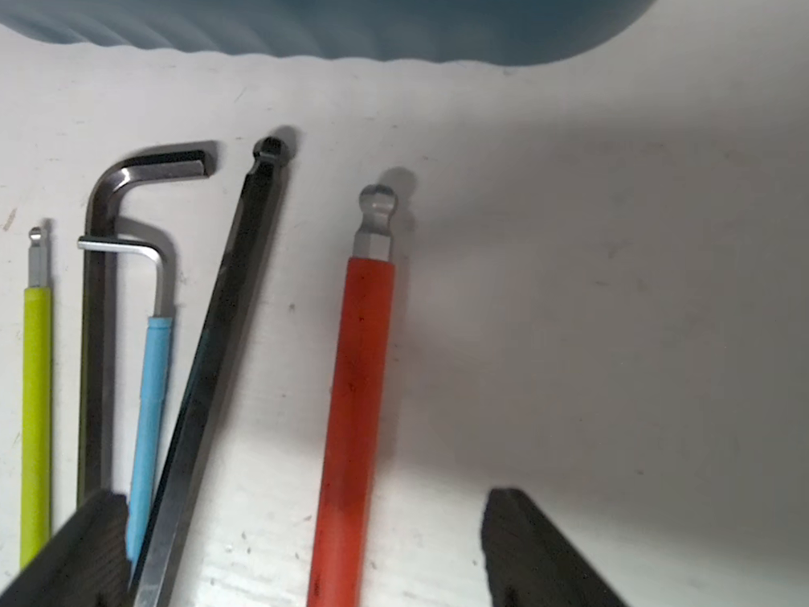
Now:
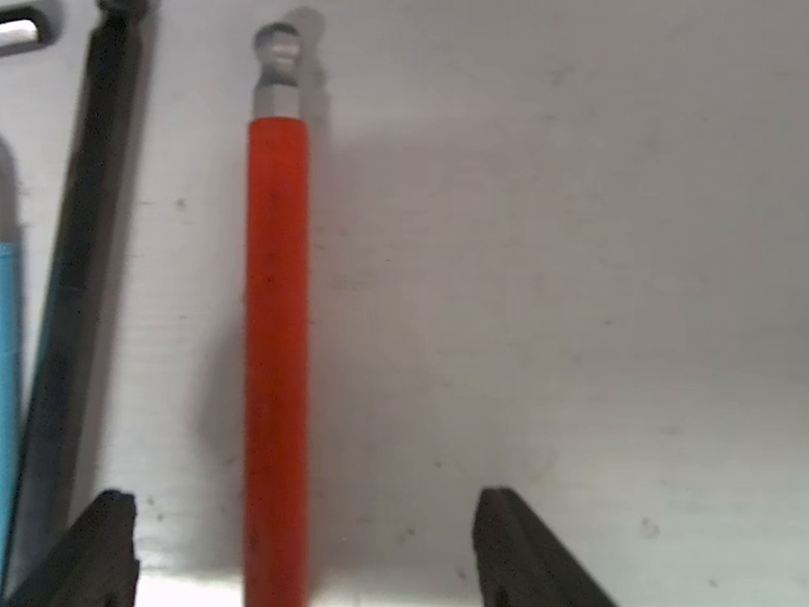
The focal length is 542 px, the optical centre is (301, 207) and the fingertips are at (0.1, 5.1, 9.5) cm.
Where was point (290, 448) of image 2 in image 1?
[353, 519]
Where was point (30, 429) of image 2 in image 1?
[170, 463]
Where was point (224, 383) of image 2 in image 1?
[309, 453]
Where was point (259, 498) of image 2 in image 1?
[325, 553]
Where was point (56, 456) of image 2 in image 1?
[185, 487]
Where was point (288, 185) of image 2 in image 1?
[374, 311]
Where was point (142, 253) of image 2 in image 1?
[260, 341]
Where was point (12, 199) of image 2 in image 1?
[173, 285]
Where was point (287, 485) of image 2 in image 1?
[347, 548]
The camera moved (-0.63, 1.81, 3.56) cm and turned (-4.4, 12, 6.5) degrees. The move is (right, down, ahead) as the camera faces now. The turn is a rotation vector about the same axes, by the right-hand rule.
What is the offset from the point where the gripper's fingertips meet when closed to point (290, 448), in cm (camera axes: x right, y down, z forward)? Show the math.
Match in image 1: (353, 519)
Lens distortion: small, but non-square pixels can throw off triangulation
Depth ≈ 10.9 cm
Right of the camera ≈ -0.2 cm
Down from the camera ≈ 4.5 cm
From the fingertips = (right, down, depth) - fingertips = (-0.2, 4.5, 10.9) - (0.1, 5.1, 9.5) = (-0.3, -0.6, 1.4) cm
Would the fingertips close on that exact spot? maybe
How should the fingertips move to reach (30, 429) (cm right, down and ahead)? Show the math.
Match in image 1: (170, 463)
Lens distortion: small, but non-square pixels can throw off triangulation
Depth ≈ 11.3 cm
Right of the camera ≈ -5.7 cm
Down from the camera ≈ 4.3 cm
From the fingertips = (right, down, depth) - fingertips = (-5.7, 4.3, 11.3) - (0.1, 5.1, 9.5) = (-5.8, -0.8, 1.8) cm
Would the fingertips close on that exact spot? no
